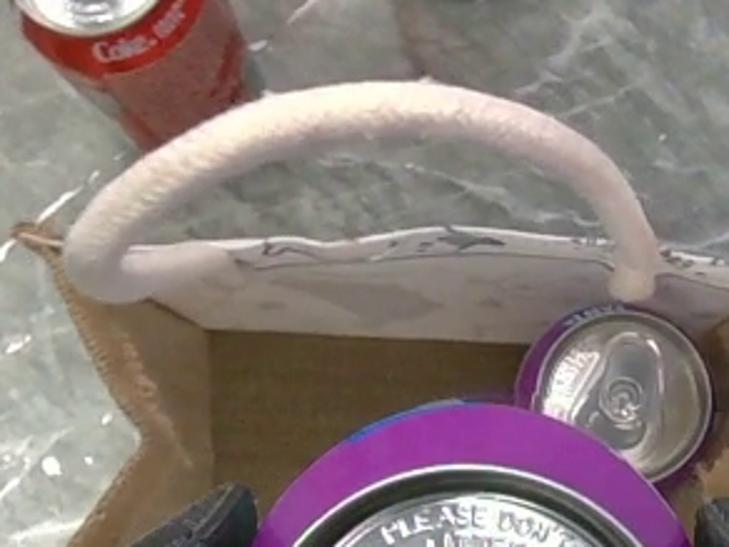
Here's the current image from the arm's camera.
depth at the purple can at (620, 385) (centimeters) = 29
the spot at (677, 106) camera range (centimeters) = 43
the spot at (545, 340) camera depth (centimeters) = 30
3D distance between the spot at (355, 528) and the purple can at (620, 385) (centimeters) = 19
